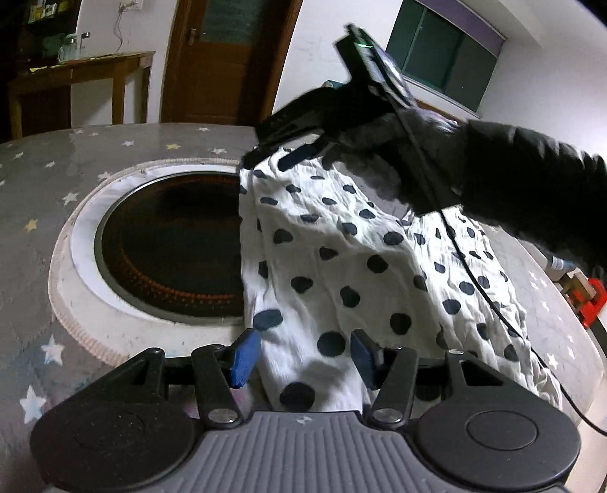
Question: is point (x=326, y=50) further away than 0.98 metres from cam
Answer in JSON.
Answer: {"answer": true}

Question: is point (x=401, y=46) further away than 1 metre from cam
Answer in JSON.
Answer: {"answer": true}

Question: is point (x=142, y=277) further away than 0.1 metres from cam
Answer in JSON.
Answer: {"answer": true}

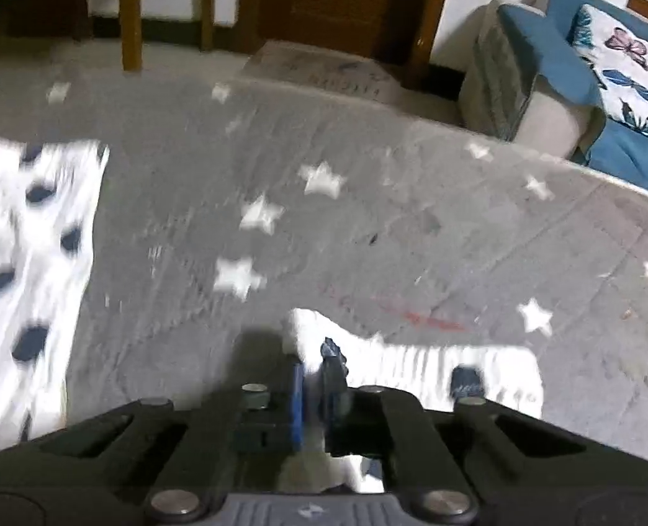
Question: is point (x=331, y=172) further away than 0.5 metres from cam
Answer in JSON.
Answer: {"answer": false}

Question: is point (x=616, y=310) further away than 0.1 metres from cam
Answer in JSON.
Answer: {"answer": true}

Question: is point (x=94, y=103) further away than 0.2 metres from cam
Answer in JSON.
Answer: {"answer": true}

